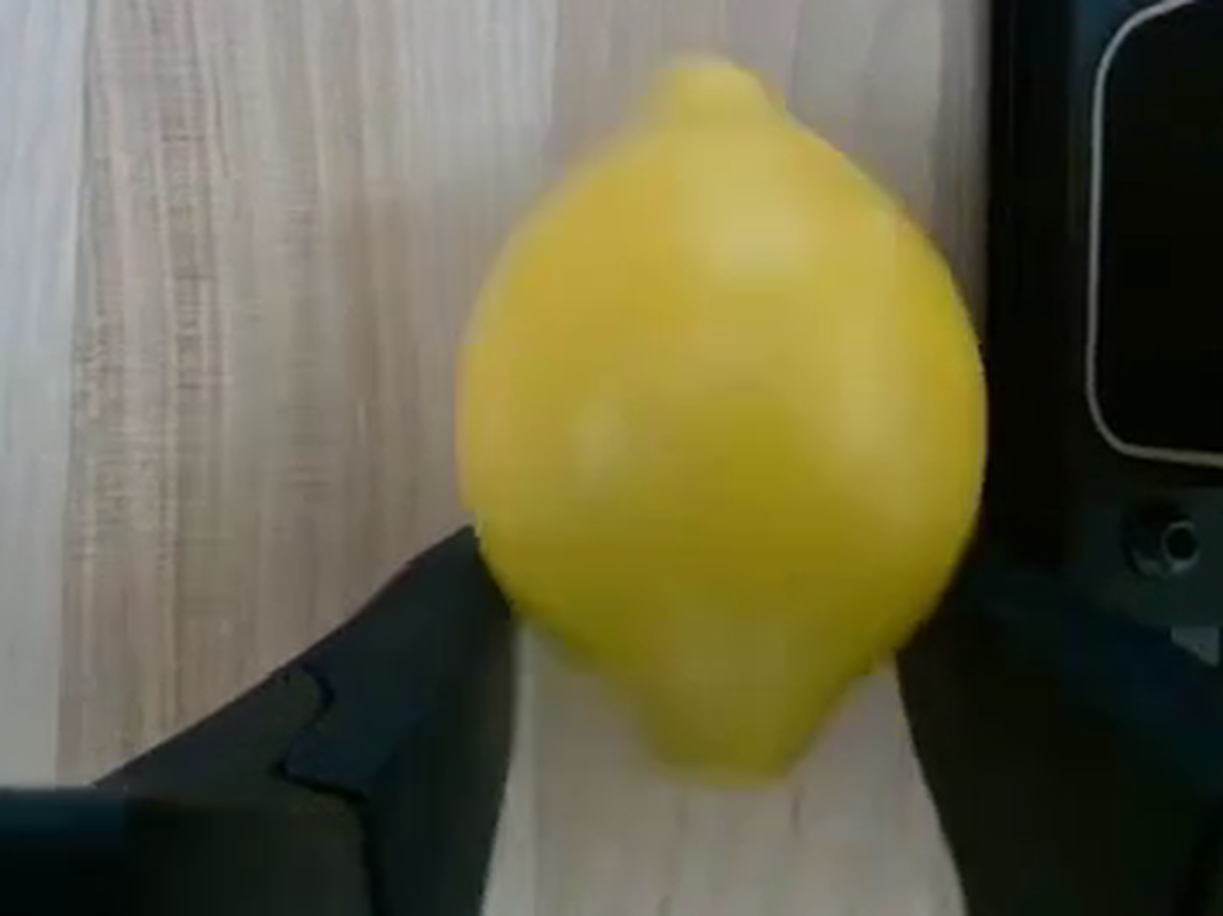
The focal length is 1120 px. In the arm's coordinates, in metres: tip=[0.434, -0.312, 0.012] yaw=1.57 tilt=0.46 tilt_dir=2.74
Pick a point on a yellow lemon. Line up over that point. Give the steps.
Yellow lemon: pixel (725, 442)
Where the gripper would land: (678, 562)
Gap right in the image ~ -0.004 m
Gap up in the image ~ 0.011 m
Image right, in the arm's axes = (cos(yaw), sin(yaw)) = (cos(1.57), sin(1.57)) = (0.001, 1.000)
Image up, in the arm's axes = (-sin(yaw), cos(yaw)) = (-1.000, 0.001)
Move = gap right * image right + gap up * image up = -0.004 * (0.001, 1.000) + 0.011 * (-1.000, 0.001) = (-0.011, -0.004) m
New position = tip + move = (0.434, -0.312) + (-0.011, -0.004) = (0.423, -0.316) m
Distance to move = sqrt((-0.011)**2 + (-0.004)**2) = 0.012 m
Already lined up (within 0.02 m)? 0.012 < 0.02, so yes
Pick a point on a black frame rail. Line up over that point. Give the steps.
Black frame rail: pixel (1083, 153)
Where the gripper would land: (678, 562)
Gap right in the image ~ 0.041 m
Gap up in the image ~ 0.040 m
Image right, in the arm's axes = (cos(yaw), sin(yaw)) = (cos(1.57), sin(1.57)) = (0.001, 1.000)
Image up, in the arm's axes = (-sin(yaw), cos(yaw)) = (-1.000, 0.001)
Move = gap right * image right + gap up * image up = 0.041 * (0.001, 1.000) + 0.040 * (-1.000, 0.001) = (-0.040, 0.041) m
New position = tip + move = (0.434, -0.312) + (-0.040, 0.041) = (0.394, -0.271) m
Distance to move = sqrt((-0.040)**2 + 0.041**2) = 0.057 m
Already lined up (within 0.02 m)? 0.057 >= 0.02, so no
